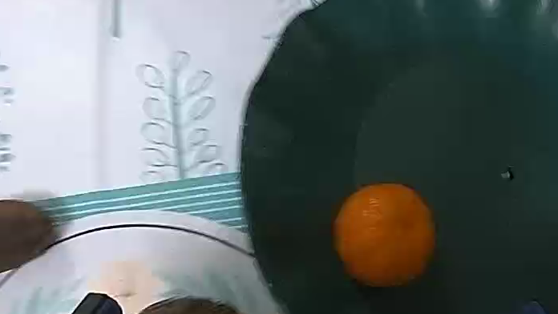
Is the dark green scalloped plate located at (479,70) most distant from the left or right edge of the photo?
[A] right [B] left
B
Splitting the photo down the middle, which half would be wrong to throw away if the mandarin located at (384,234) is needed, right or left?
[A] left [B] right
B
